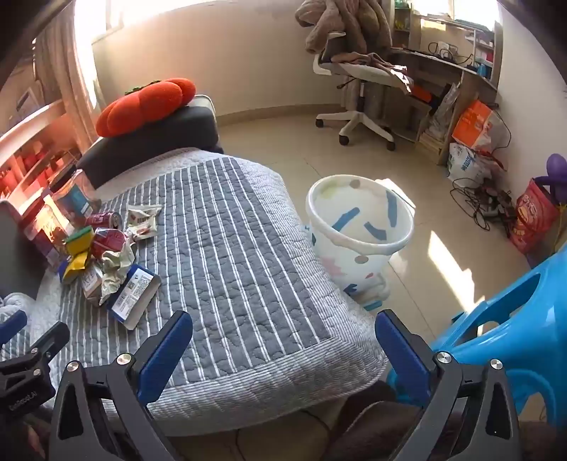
Question: Next: the spot at column 164, row 335 or the spot at column 363, row 189, which is closer to the camera?
Answer: The spot at column 164, row 335.

Question: what's the gap in depth from the spot at column 186, row 260 to the spot at column 327, row 154
Answer: 30.7 in.

Question: Is the spot at column 227, row 80 nearer the camera than the spot at column 319, row 342 is? Answer yes or no.
Answer: No.

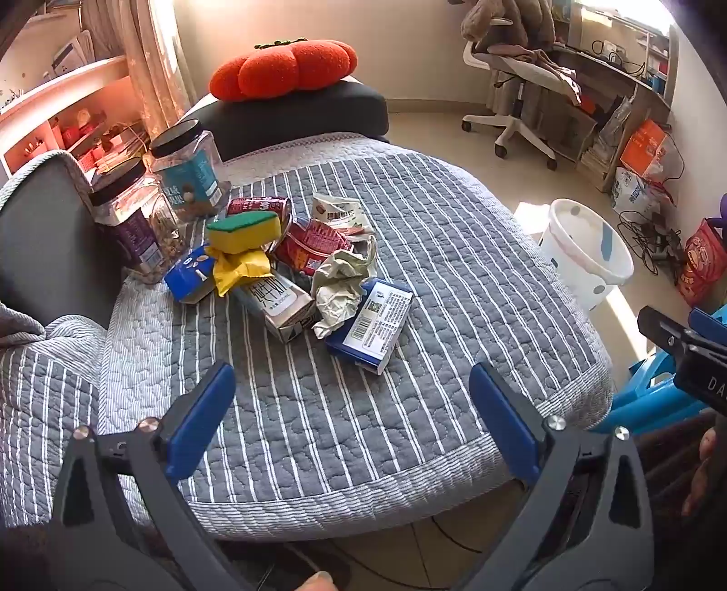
Question: Next: the spot at column 130, row 373 or the spot at column 422, row 122, which is closer to the camera?
Answer: The spot at column 130, row 373.

Question: what's the gap in depth from the spot at column 270, row 520 to the spot at column 352, row 215
Answer: 8.4 in.

Question: Is the spot at column 460, row 384 nearer the camera than the spot at column 505, row 216 is? Answer yes or no.
Answer: Yes.

